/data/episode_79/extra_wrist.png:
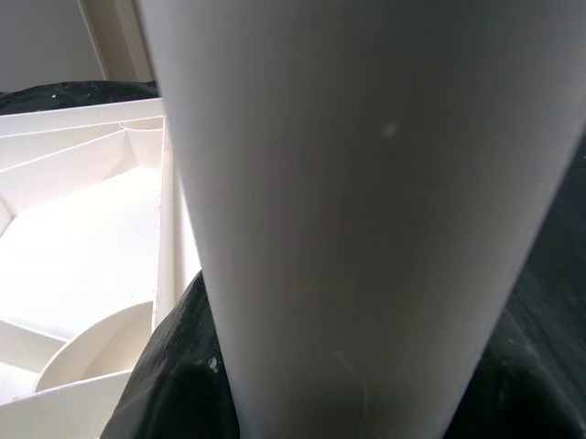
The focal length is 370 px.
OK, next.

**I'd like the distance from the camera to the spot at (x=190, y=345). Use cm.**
6.0 cm

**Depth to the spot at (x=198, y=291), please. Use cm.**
6.9 cm

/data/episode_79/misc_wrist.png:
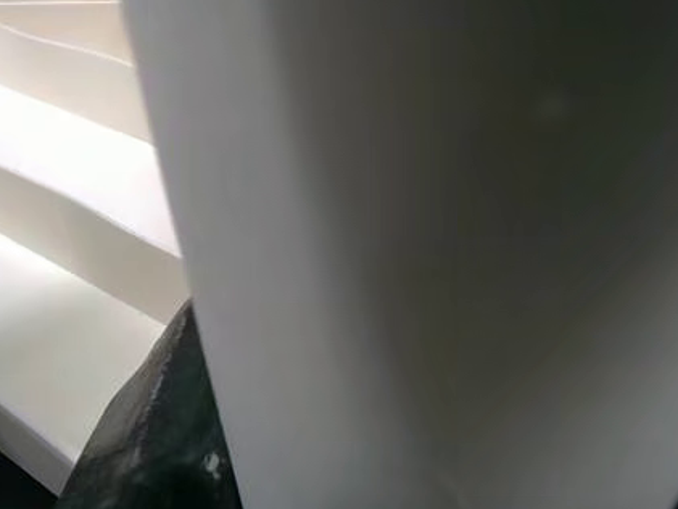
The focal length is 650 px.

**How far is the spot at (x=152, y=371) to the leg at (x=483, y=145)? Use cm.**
4.1 cm

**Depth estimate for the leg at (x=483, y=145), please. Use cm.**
4.7 cm

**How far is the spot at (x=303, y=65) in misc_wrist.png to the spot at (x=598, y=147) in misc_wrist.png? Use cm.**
2.3 cm

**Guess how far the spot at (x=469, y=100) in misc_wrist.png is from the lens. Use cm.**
4.6 cm

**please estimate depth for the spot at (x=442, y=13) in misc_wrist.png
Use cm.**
4.3 cm

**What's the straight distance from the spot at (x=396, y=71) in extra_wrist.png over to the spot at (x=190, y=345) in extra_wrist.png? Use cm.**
5.0 cm

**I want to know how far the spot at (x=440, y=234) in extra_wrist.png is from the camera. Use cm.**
4.9 cm

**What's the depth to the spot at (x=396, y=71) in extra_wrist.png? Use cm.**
4.0 cm

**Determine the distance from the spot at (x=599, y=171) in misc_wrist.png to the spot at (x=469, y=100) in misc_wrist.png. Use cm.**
1.2 cm

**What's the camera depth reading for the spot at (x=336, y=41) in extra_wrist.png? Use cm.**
4.0 cm

